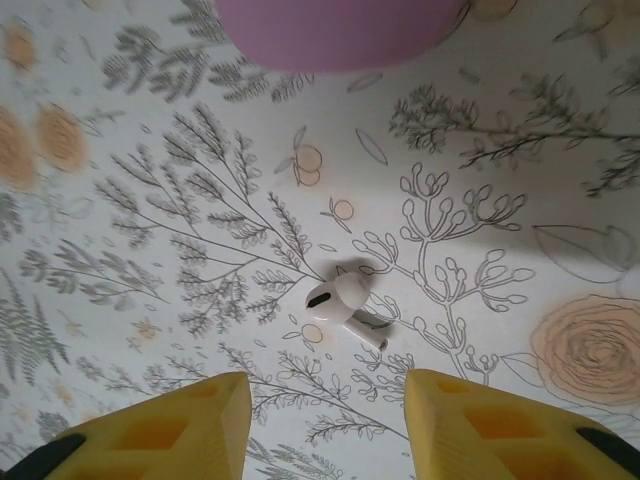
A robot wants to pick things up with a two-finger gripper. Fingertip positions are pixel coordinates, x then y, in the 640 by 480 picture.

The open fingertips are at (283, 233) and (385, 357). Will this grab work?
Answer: Yes

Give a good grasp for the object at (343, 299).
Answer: [[283, 301], [412, 278]]

